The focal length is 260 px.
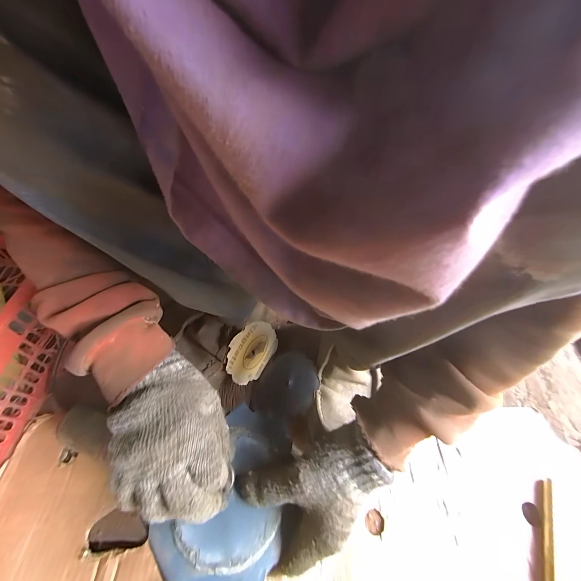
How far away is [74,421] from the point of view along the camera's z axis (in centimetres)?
32.6

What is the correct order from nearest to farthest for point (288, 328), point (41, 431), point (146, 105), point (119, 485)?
1. point (146, 105)
2. point (119, 485)
3. point (41, 431)
4. point (288, 328)

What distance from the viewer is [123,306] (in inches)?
10.32

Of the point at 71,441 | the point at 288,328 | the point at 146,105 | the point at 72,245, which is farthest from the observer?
the point at 288,328

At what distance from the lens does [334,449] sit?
0.799ft

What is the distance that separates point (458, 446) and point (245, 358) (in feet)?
1.158

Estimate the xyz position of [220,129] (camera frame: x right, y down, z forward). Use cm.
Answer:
(-2.0, -4.6, 7.3)

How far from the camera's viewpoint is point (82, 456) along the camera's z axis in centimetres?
35.1

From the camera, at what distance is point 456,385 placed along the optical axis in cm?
21.4

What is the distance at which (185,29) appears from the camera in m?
0.067

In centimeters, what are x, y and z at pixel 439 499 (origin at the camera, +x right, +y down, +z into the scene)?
(20.4, 28.6, 35.3)

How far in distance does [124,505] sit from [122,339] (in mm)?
141

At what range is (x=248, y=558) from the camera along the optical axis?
9.30 inches

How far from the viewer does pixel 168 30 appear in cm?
6.5

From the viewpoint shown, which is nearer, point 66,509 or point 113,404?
point 113,404

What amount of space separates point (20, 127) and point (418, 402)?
325 mm

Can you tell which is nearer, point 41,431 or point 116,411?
point 116,411

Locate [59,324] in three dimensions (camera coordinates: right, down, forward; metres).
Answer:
(-0.217, 0.032, 0.243)

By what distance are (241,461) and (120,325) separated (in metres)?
0.195

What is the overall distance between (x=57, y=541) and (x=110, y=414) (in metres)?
0.211

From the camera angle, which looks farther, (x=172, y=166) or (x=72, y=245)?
(x=72, y=245)

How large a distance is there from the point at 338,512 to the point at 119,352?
9.84 inches

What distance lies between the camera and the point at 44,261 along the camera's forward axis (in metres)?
0.239
